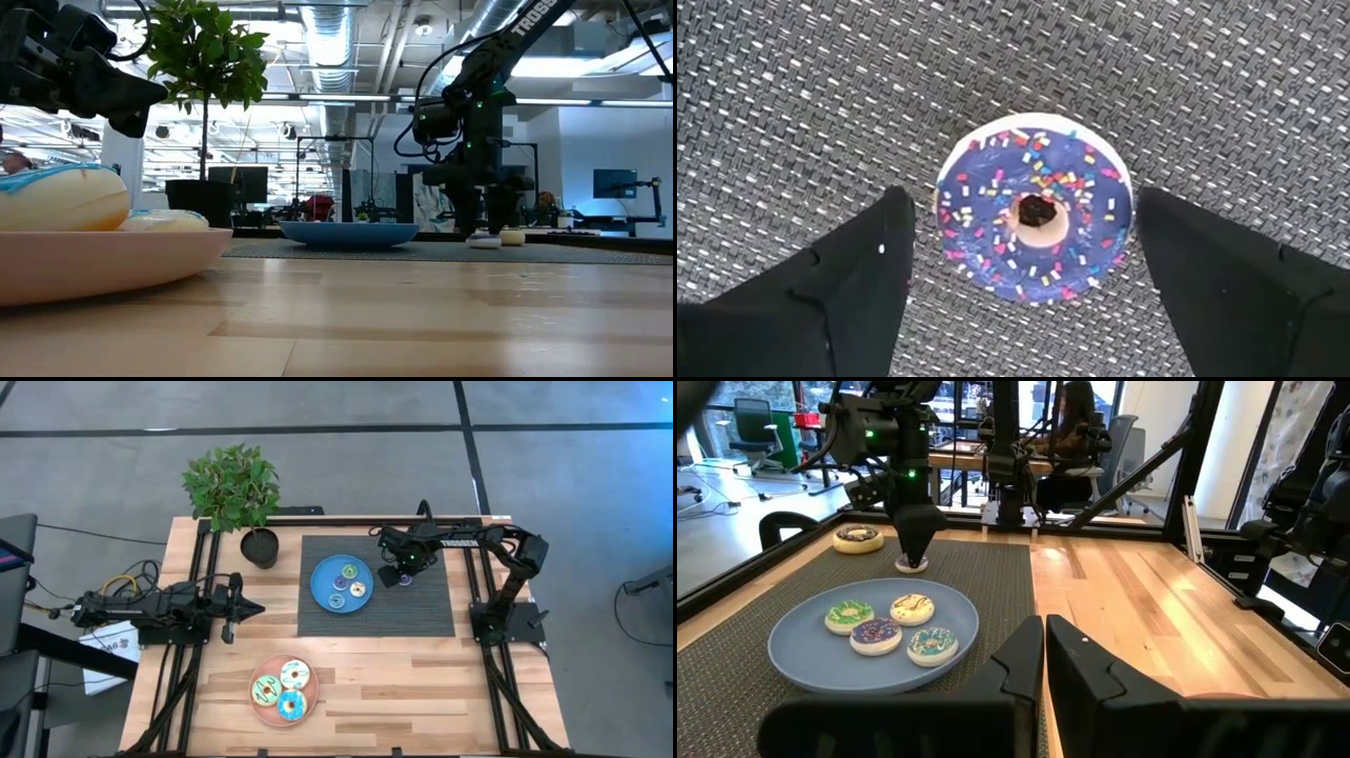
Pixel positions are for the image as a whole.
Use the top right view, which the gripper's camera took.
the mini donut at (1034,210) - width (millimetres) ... 47
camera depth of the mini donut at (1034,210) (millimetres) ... 116
